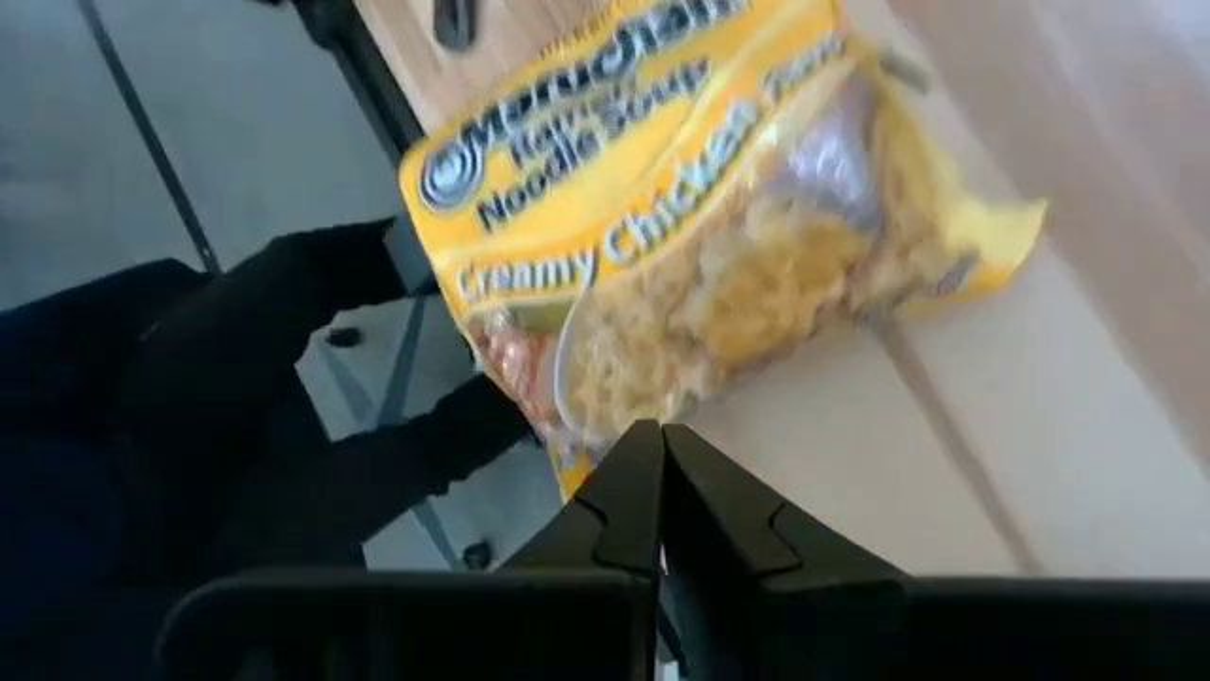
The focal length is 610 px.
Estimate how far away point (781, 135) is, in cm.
12.9
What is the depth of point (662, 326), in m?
0.144
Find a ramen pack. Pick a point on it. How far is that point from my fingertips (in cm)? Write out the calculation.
Where the fingertips would meet: pixel (664, 447), depth ≈ 10.9 cm
Ramen pack: pixel (691, 201), depth ≈ 13.5 cm
Ahead = object depth - fingertip depth = 13.5 - 10.9 = 2.6 cm
Right of the fingertips ≈ 0.8 cm
Down from the fingertips ≈ -5.0 cm
Total distance = sqrt(ahead^2 + right^2 + down^2) = sqrt(2.6^2 + 0.8^2 + (-5.0)^2) = 5.7 cm
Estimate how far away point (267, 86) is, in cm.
149.2
